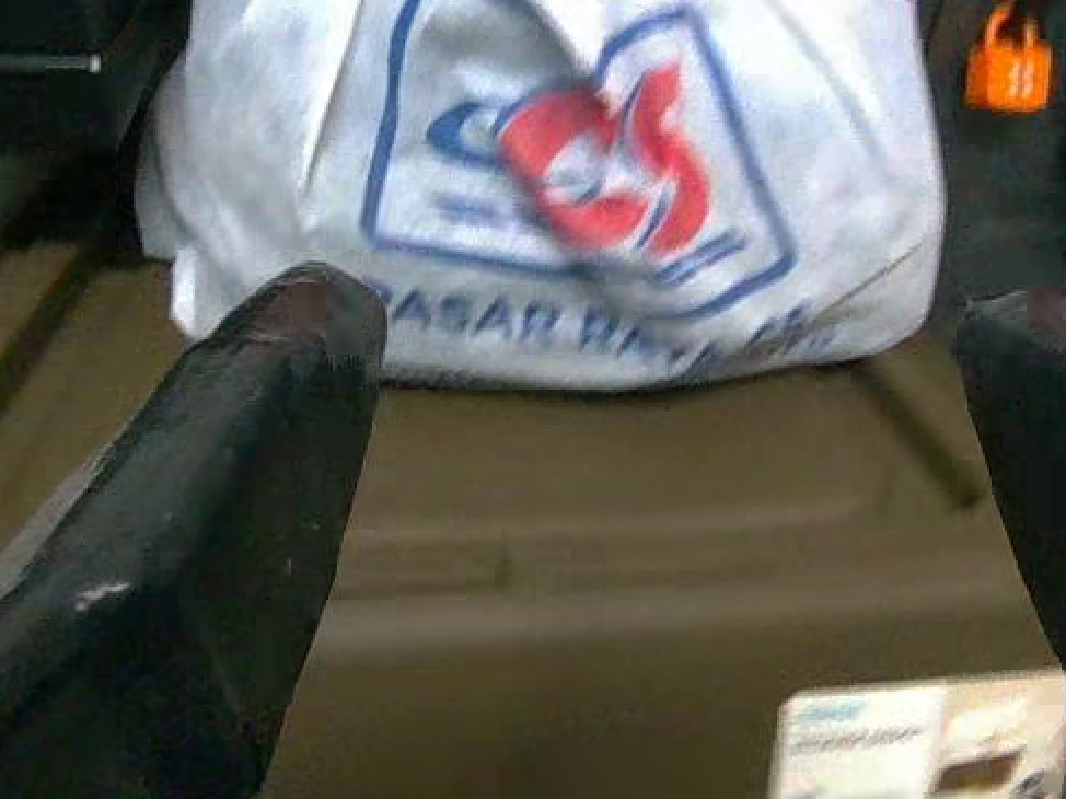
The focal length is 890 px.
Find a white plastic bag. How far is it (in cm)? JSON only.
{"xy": [541, 108], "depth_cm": 28.6}
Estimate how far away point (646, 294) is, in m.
0.296
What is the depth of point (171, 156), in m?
0.325
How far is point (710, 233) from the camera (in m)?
0.299
